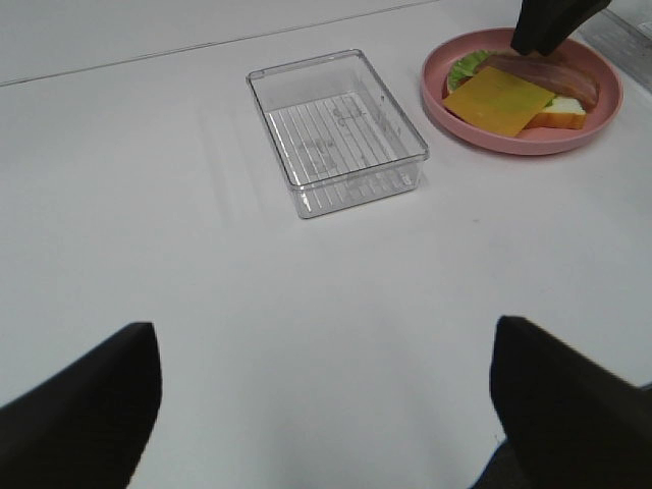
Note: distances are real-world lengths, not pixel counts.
Straight-line distance, pixel [393, 467] to pixel [311, 438]?
5.7 centimeters
ok so pixel [594, 97] and pixel [143, 286], which one is further away from the camera in this shot
pixel [594, 97]
distance from camera to pixel [120, 364]?
9.8 centimeters
Which is closest to the camera between pixel [567, 287] and pixel [311, 438]?
pixel [311, 438]
